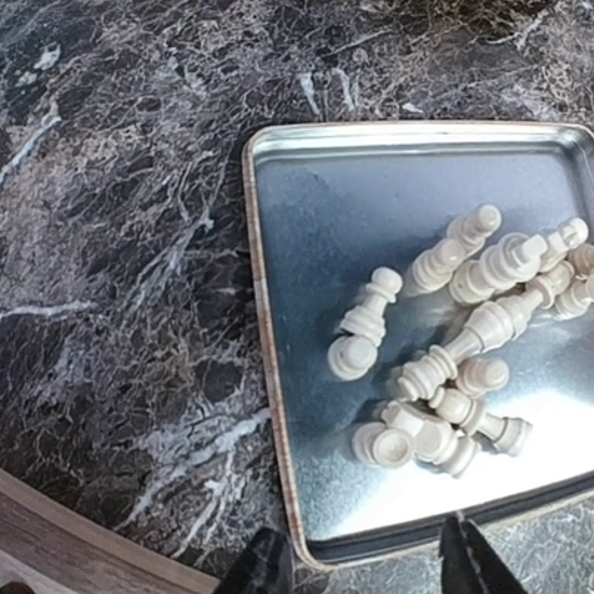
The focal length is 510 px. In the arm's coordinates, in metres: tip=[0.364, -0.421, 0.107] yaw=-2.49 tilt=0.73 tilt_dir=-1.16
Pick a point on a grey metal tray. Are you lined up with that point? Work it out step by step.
Grey metal tray: at (346, 198)
Going straight down, the gripper lands at: (316, 492)
Error right in the picture ≈ 0.011 m
Error up in the picture ≈ 0.115 m
Picture right, in the arm's axes = (cos(yaw), sin(yaw)) = (cos(-2.49), sin(-2.49)) = (-0.795, -0.606)
Picture up, in the arm's axes = (-sin(yaw), cos(yaw)) = (0.606, -0.795)
Move = error right * picture right + error up * picture up = 0.011 * (-0.795, -0.606) + 0.115 * (0.606, -0.795) = (0.061, -0.098) m
New position = tip + move = (0.364, -0.421) + (0.061, -0.098) = (0.425, -0.519) m
Distance to move = sqrt(0.061^2 + (-0.098)^2) = 0.115 m
Lined up (within 0.02 m)? 0.115 >= 0.02, so no
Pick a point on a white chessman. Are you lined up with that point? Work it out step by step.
White chessman: at (454, 408)
Going straight down, the gripper lands at: (316, 492)
Error right in the picture ≈ 0.049 m
Error up in the picture ≈ 0.030 m
Picture right, in the arm's axes = (cos(yaw), sin(yaw)) = (cos(-2.49), sin(-2.49)) = (-0.795, -0.606)
Picture up, in the arm's axes = (-sin(yaw), cos(yaw)) = (0.606, -0.795)
Move = error right * picture right + error up * picture up = 0.049 * (-0.795, -0.606) + 0.030 * (0.606, -0.795) = (-0.021, -0.054) m
New position = tip + move = (0.364, -0.421) + (-0.021, -0.054) = (0.343, -0.475) m
Distance to move = sqrt((-0.021)^2 + (-0.054)^2) = 0.058 m
Lined up (within 0.02 m)? 0.058 >= 0.02, so no
